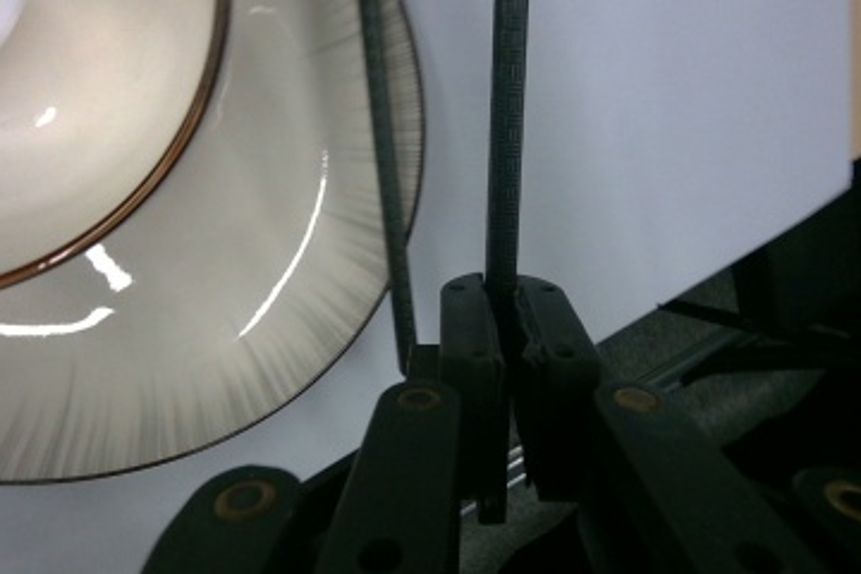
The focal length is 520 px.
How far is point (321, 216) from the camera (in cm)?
15.9
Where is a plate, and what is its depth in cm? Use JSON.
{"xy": [139, 352], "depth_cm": 15.4}
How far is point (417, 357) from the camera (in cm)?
9.1
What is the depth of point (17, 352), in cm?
14.4
